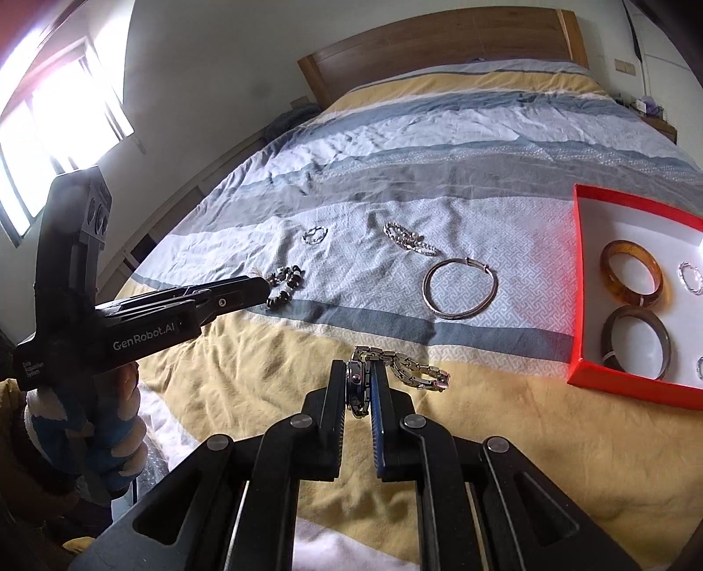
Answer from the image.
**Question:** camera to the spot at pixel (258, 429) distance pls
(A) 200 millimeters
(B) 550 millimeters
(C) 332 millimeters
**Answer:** A

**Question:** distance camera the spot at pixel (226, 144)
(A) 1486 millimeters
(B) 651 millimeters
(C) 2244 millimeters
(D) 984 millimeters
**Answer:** A

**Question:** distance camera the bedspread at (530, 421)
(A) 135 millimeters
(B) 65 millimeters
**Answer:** A

